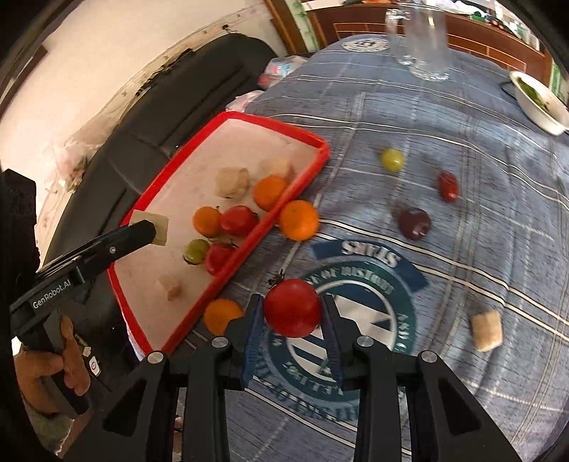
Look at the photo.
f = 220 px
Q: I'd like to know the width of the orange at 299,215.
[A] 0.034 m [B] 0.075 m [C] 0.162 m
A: A
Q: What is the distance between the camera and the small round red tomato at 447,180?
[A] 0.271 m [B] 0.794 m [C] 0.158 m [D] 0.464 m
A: C
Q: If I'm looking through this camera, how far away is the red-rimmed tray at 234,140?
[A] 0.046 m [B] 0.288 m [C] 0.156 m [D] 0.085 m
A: B
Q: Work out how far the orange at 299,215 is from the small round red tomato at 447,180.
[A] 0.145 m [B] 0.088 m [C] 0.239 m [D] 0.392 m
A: A
